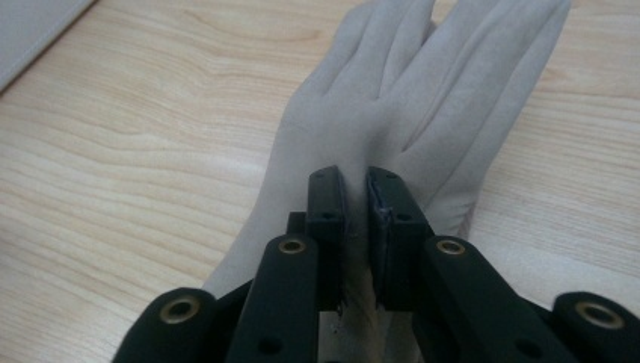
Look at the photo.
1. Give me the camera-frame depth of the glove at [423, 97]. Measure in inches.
It's roughly 4.3 inches from the lens.
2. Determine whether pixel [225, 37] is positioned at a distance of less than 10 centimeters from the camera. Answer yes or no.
No
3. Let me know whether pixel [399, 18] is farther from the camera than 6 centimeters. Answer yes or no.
Yes
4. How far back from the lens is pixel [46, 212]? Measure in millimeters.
Pixel [46, 212] sits about 156 millimeters away.
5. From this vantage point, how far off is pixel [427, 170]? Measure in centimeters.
The camera is 10.3 centimeters from pixel [427, 170].
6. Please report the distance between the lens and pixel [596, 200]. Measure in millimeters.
Approximately 132 millimeters.
